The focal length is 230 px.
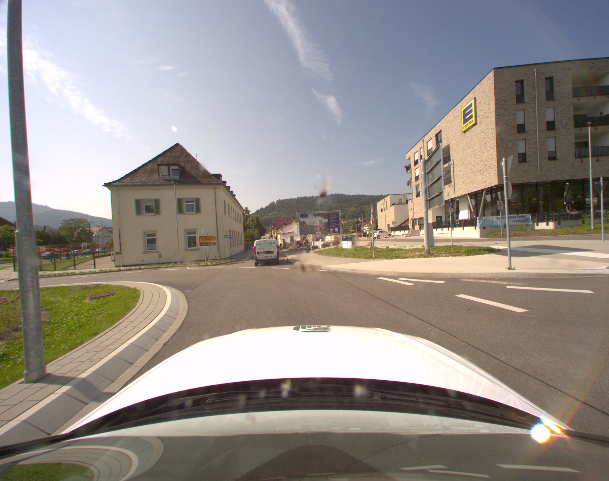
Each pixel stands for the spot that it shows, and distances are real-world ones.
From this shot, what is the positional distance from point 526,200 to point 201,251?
3731 cm

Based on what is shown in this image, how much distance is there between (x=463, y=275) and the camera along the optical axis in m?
7.76

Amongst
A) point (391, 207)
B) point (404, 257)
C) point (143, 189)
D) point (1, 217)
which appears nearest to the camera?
point (404, 257)

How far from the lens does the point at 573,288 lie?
5.48 m

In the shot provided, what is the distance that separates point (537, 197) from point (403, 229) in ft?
63.8

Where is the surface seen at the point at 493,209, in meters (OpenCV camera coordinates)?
(22.61, -3.59, 27.80)

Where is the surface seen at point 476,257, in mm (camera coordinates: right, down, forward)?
(8257, 872, 11187)

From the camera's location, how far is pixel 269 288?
7325mm

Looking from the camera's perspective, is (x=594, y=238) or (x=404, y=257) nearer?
(x=404, y=257)

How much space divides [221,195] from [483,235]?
28075 mm

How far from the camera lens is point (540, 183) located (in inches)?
1012

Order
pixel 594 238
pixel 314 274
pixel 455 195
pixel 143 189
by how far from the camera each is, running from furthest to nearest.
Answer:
pixel 455 195, pixel 143 189, pixel 594 238, pixel 314 274

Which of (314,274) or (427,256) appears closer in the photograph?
(314,274)

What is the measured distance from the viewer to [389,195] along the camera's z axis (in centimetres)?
6317

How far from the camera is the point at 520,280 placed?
660 centimetres

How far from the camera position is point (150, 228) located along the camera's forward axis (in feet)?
81.8

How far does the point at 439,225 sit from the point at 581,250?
2100cm

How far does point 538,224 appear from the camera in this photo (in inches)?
861

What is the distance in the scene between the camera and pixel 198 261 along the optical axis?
864 inches

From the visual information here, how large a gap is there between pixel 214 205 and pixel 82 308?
69.9 feet

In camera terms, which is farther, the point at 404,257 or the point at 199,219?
the point at 199,219

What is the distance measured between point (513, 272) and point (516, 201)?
2603cm

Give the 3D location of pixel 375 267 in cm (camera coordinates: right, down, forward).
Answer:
(294, 123, 998)
